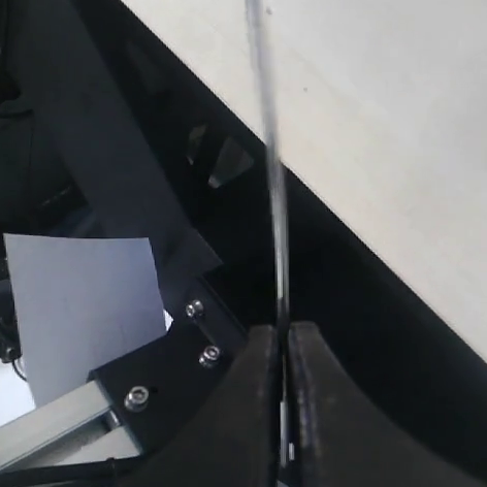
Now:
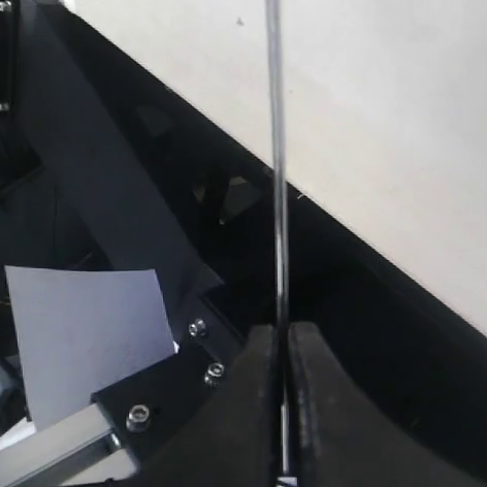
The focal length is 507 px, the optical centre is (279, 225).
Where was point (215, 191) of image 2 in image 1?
[208, 154]
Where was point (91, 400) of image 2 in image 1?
[89, 377]
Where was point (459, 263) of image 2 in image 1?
[466, 289]
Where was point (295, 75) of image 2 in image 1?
[322, 76]
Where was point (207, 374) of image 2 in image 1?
[203, 356]
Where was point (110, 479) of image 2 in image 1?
[112, 458]
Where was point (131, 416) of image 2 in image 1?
[130, 396]
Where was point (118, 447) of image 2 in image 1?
[116, 424]
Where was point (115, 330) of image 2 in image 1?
[109, 301]
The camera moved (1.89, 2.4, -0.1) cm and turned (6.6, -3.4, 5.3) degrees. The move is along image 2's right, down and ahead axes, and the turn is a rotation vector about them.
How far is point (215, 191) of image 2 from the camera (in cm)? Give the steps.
Match in image 1: (208, 154)
Lens distortion: small
With the camera's turn undone = (208, 154) rotated by (-6.6, 3.4, -5.3) degrees = (235, 218)
Shift in y = 218 − 191 = 27 px
Pixels from centre = 218 − 225 = -7 px
Depth = (focal length × move down − pixels from centre × move ahead) ÷ shift = (507 × 2.4 − (-7) × (-0.1)) ÷ 27 = (1216.8 − 0.7) ÷ 27 = 1216.1 ÷ 27 = 45.0 cm
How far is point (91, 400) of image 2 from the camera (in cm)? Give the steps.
Match in image 1: (89, 377)
Lens distortion: small
With the camera's turn undone = (89, 377) rotated by (-6.6, 3.4, -5.3) degrees = (133, 456)
Shift in y = 456 − 400 = 56 px
Pixels from centre = 456 − 225 = 231 px
Depth = (focal length × move down − pixels from centre × move ahead) ÷ shift = (507 × 2.4 − 231 × (-0.1)) ÷ 56 = (1216.8 − (-23.1)) ÷ 56 = 1239.9 ÷ 56 = 22.1 cm
